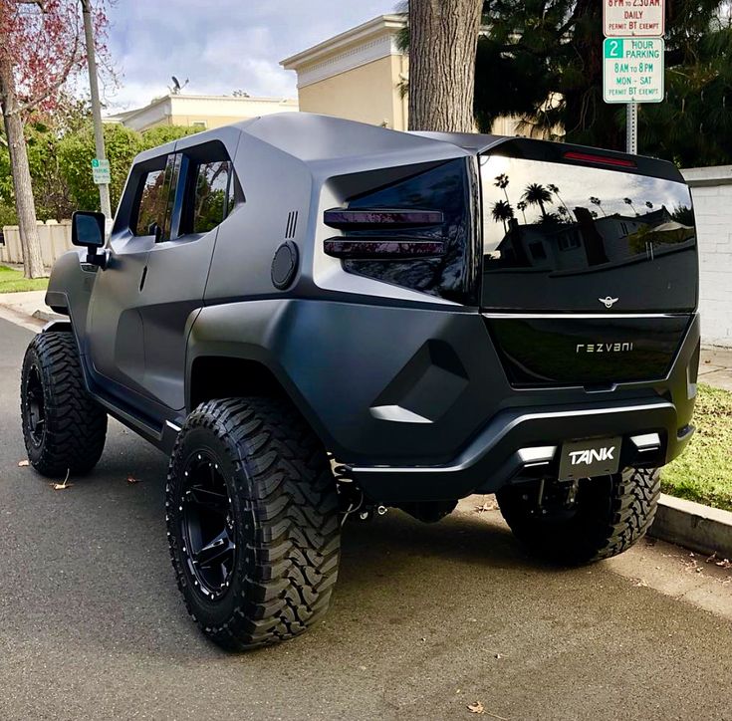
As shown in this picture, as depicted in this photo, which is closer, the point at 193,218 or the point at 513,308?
the point at 513,308

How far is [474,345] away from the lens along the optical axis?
2551 millimetres

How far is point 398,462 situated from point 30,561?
2.11 meters

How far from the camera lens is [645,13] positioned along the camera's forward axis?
505 cm

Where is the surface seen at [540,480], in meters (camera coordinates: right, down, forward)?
(0.58, 0.40, 2.90)

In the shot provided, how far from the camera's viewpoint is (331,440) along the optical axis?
2.63 metres

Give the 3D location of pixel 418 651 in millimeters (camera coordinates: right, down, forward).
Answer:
(183, 1008, 3039)

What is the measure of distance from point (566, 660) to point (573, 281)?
129 cm

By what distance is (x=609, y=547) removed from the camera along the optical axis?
356 cm

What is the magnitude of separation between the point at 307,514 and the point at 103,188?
625 inches

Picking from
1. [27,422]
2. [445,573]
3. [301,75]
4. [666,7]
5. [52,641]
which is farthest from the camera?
[301,75]

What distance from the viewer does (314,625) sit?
322cm

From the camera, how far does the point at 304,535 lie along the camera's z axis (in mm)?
2809

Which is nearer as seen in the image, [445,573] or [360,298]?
[360,298]

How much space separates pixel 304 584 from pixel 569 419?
39.1 inches

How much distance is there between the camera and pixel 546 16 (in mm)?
9156

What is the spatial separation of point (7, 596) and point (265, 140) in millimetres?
2075

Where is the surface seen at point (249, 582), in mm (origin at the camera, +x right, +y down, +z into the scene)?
(-369, 703, 2785)

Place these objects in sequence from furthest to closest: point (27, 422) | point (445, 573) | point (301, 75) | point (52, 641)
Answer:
point (301, 75), point (27, 422), point (445, 573), point (52, 641)

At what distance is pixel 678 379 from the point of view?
3029mm

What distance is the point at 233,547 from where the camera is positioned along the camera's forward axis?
9.66ft

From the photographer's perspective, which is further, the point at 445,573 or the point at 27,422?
the point at 27,422

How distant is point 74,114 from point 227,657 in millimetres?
27300
